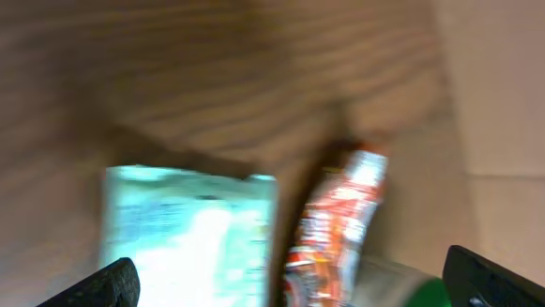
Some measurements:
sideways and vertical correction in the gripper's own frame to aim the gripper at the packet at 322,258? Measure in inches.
Right: 1 in, then down: 2 in.

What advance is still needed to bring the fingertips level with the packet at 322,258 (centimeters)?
8 cm.

